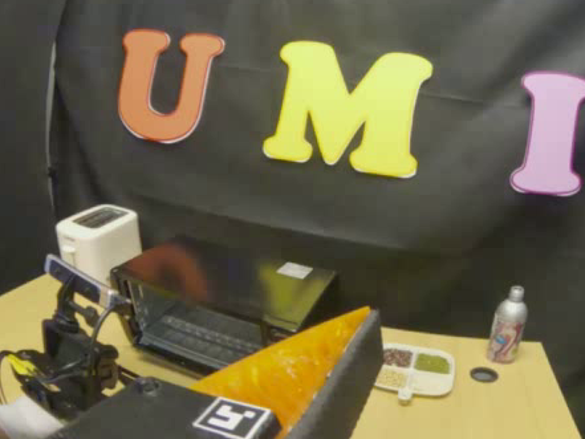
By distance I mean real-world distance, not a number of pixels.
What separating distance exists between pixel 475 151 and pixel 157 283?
67.8 centimetres

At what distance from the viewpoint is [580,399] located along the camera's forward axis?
86.6cm

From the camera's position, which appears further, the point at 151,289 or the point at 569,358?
the point at 569,358

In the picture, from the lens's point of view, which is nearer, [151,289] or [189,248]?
[151,289]

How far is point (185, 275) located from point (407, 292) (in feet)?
1.60

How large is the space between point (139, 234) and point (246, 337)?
1.488ft

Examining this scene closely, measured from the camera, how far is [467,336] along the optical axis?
2.952 ft

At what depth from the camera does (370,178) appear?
88.6cm

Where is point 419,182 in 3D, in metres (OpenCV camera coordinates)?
(0.264, -0.087, 0.851)

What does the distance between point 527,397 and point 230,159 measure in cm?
82.2

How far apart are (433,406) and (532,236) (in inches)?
18.15

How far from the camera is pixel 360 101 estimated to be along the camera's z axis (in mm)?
866

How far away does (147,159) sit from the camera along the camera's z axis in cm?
104.4

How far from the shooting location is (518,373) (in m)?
0.70

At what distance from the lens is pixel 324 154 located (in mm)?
910

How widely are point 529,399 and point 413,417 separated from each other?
0.710 feet

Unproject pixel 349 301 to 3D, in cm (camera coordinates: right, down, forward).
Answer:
(12.0, 21.3, 96.8)

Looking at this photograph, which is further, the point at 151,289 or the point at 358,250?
the point at 358,250

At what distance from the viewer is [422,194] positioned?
854 millimetres

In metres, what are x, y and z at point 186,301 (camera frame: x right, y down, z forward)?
(-0.177, 0.145, 0.647)

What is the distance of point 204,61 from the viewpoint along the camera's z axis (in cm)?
95.8
